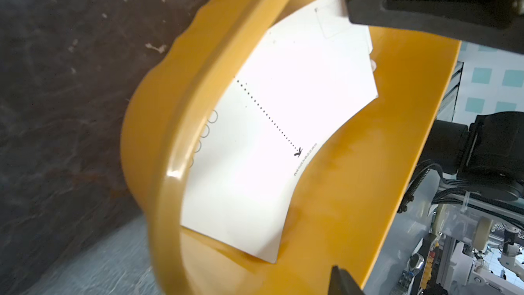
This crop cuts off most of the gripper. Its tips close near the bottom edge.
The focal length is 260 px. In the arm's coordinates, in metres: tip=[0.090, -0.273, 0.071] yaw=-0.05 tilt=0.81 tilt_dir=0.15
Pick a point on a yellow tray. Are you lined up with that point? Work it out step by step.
Yellow tray: at (326, 238)
Going straight down, the gripper lands at: (194, 227)
Error right in the picture ≈ 0.073 m
Error up in the picture ≈ -0.031 m
Picture right, in the arm's axes = (cos(yaw), sin(yaw)) = (cos(-0.05), sin(-0.05)) = (0.999, -0.050)
Picture up, in the arm's axes = (-sin(yaw), cos(yaw)) = (0.050, 0.999)
Move = error right × picture right + error up × picture up = 0.073 × (0.999, -0.050) + (-0.031) × (0.050, 0.999) = (0.071, -0.035) m
Goal = tip + move = (0.090, -0.273) + (0.071, -0.035) = (0.161, -0.308) m
Length of the move = √(0.071² + (-0.035)²) = 0.079 m
Lined up (within 0.02 m)? 0.079 ≥ 0.02, so no
